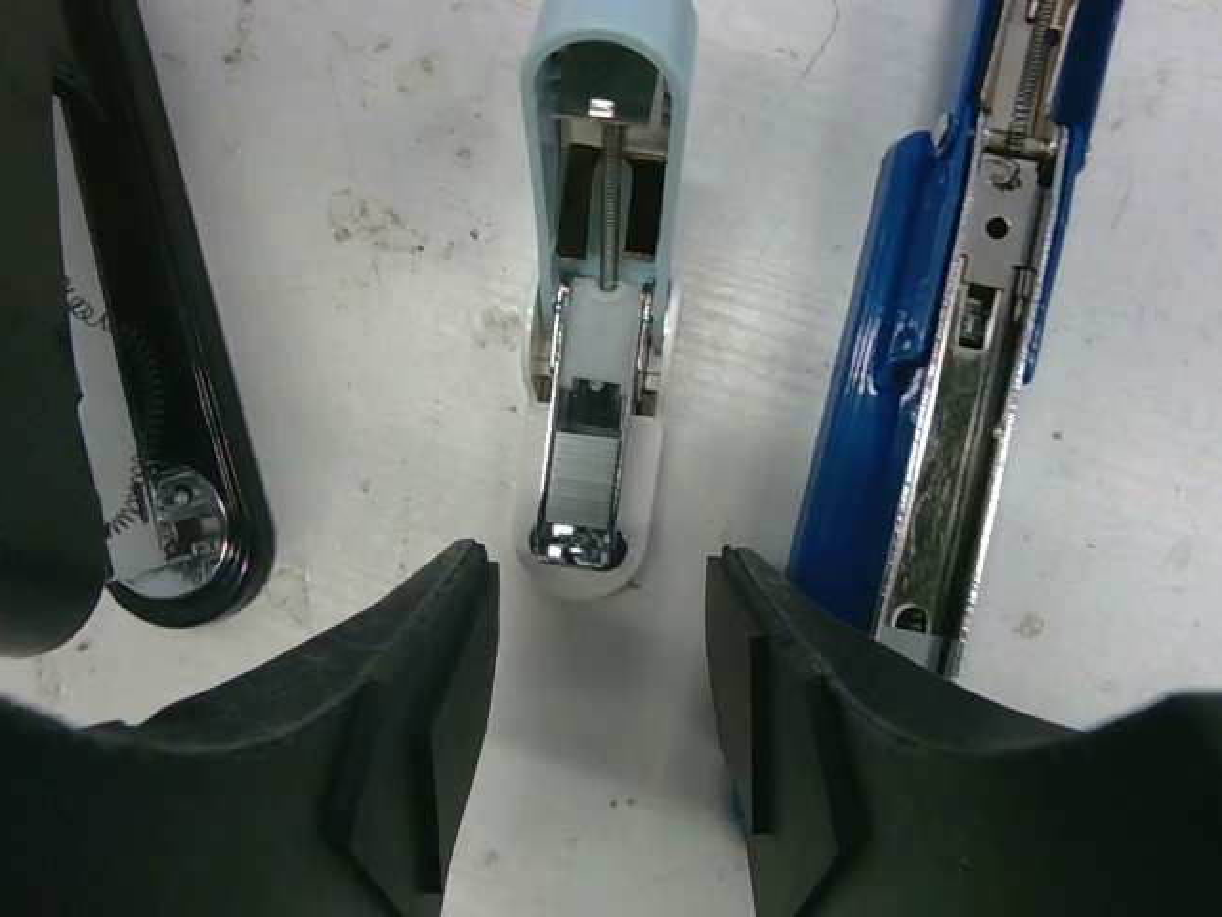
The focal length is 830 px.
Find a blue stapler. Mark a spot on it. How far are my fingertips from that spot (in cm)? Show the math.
Where the fingertips would meet: at (599, 559), depth ~ 14.9 cm
Blue stapler: at (974, 195), depth ~ 14.1 cm
Ahead = object depth - fingertip depth = 14.1 - 14.9 = -0.8 cm
Right of the fingertips ~ 6.4 cm
Down from the fingertips ~ -6.3 cm
Total distance = sqrt(ahead**2 + right**2 + down**2) = sqrt((-0.8)**2 + 6.4**2 + (-6.3)**2) = 9.0 cm
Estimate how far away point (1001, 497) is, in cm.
16.8
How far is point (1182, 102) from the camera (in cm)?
16.3
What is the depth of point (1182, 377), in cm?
16.5
